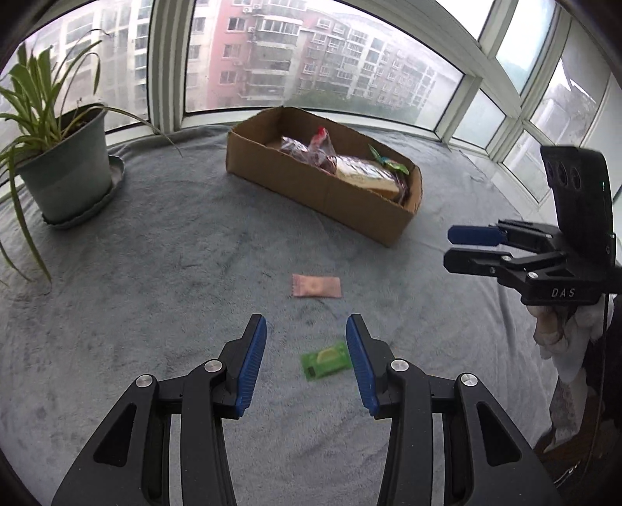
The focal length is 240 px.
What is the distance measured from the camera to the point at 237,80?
348mm

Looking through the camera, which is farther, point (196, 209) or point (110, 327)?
point (196, 209)

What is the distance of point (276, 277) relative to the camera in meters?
0.229

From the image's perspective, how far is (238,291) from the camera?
0.690ft

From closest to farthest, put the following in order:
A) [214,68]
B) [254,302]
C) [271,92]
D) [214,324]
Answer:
1. [214,324]
2. [254,302]
3. [214,68]
4. [271,92]

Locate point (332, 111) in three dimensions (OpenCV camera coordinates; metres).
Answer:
(0.065, -0.362, 0.508)

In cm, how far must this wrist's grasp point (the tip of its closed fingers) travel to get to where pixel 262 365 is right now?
7.8

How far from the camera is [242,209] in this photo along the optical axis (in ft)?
0.887

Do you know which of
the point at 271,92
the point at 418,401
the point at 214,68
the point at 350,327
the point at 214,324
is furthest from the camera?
the point at 271,92

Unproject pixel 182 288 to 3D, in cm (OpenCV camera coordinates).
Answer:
(-11.3, 2.7, 19.7)

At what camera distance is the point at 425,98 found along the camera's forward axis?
0.569m

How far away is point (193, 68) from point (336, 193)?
34.9 cm

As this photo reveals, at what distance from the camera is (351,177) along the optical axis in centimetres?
29.1

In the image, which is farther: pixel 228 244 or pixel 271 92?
pixel 271 92

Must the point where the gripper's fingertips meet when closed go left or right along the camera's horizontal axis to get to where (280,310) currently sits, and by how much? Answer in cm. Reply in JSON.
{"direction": "left", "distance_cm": 2.3}

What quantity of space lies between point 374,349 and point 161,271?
0.202 metres

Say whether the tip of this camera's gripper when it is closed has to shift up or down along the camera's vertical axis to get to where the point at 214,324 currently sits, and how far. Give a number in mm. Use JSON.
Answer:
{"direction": "down", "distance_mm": 21}

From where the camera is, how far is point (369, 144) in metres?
0.347

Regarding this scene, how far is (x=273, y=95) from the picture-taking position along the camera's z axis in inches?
16.09

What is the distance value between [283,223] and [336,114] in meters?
0.401

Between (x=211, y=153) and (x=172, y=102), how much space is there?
0.125 metres

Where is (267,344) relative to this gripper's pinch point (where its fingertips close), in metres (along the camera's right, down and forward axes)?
(-0.032, 0.037, 0.059)

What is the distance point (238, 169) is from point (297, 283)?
177mm

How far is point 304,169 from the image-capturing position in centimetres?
25.4

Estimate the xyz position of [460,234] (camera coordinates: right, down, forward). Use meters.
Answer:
(0.139, -0.022, 0.184)

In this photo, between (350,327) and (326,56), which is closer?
(350,327)

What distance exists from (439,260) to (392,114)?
52.0cm
